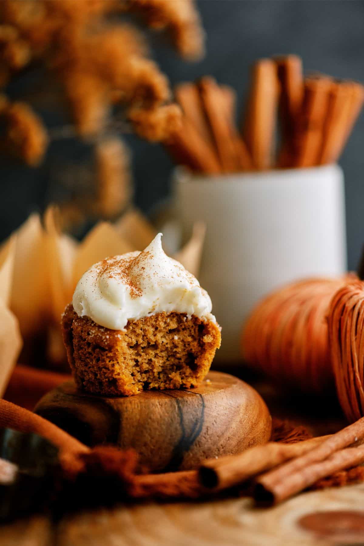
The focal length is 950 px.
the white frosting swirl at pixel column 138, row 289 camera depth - 337 mm
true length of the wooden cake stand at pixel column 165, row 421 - 81 mm
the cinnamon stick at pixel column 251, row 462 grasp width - 9 mm
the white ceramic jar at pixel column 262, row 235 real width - 84 mm
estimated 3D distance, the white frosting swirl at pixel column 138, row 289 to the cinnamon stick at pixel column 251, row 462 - 73 mm
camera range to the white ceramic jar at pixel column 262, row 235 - 495 mm
